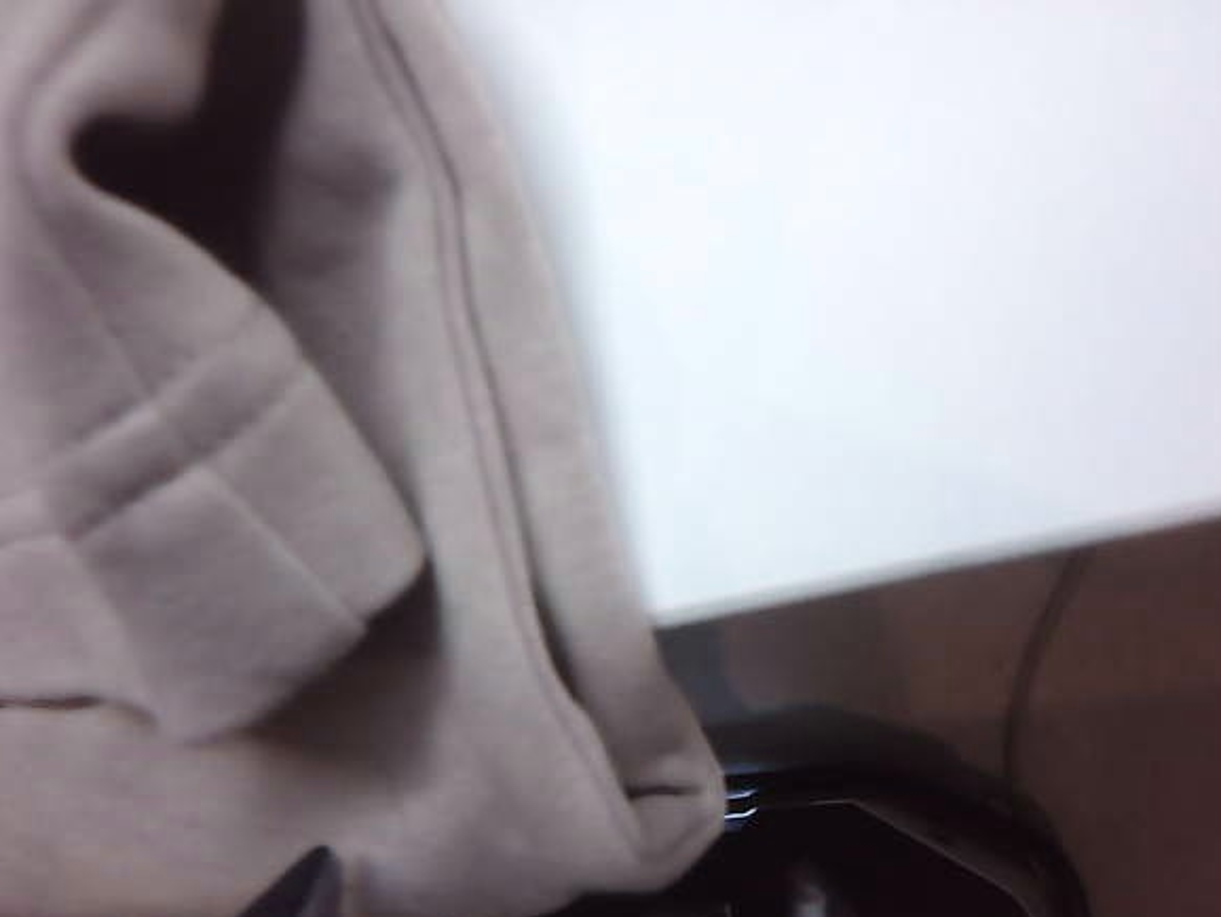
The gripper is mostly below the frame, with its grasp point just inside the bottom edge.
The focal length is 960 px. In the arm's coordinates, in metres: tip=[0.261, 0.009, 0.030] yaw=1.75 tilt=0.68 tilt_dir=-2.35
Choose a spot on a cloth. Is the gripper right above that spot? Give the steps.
Cloth: pixel (298, 579)
Spot straight below the gripper: (562, 877)
Gap right in the image ≈ -0.011 m
Gap up in the image ≈ 0.031 m
Image right, in the arm's axes = (cos(yaw), sin(yaw)) = (cos(1.75), sin(1.75)) = (-0.178, 0.984)
Image up, in the arm's axes = (-sin(yaw), cos(yaw)) = (-0.984, -0.178)
Move = gap right · image right + gap up · image up = -0.011 · (-0.178, 0.984) + 0.031 · (-0.984, -0.178) = (-0.029, -0.016) m
Goal = tip + move = (0.261, 0.009) + (-0.029, -0.016) = (0.232, -0.007) m
Length of the move = √((-0.029)² + (-0.016)²) = 0.033 m
Lined up (within 0.02 m)? 0.033 ≥ 0.02, so no
